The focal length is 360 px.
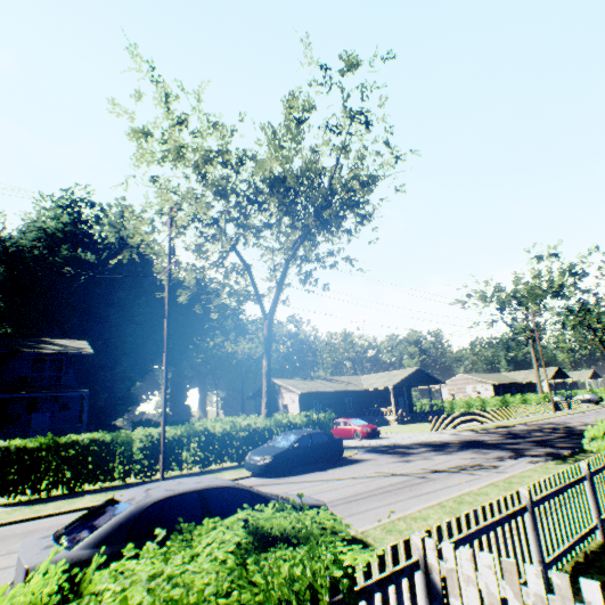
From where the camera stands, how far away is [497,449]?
17.4 metres

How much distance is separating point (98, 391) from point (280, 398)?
2444 centimetres

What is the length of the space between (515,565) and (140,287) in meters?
62.2

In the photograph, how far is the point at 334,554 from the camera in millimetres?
2403

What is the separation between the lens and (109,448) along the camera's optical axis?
16.1 meters

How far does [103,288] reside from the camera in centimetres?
5064

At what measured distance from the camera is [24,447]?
1444 cm

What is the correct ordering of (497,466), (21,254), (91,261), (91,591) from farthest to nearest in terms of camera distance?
1. (21,254)
2. (91,261)
3. (497,466)
4. (91,591)

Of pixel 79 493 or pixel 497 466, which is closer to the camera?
pixel 497 466

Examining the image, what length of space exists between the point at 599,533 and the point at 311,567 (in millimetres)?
7084

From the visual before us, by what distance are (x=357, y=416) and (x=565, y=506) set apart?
4086cm

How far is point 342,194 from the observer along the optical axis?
90.6 feet

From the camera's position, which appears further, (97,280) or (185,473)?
(97,280)

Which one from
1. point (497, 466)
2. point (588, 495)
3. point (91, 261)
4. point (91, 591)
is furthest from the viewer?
point (91, 261)

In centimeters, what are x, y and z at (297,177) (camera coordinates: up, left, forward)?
(716, 21, 2112)

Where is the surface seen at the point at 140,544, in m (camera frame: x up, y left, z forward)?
(-3.19, 2.12, 4.83)

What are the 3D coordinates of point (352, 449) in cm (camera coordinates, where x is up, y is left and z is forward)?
(-874, -302, 2132)

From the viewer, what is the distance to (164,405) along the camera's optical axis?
14676 millimetres

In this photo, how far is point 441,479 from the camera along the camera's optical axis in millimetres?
12079

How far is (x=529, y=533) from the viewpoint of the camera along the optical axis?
16.3ft

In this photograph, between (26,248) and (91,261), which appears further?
(26,248)

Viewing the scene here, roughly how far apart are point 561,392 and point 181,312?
72089 mm

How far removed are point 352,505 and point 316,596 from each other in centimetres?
785
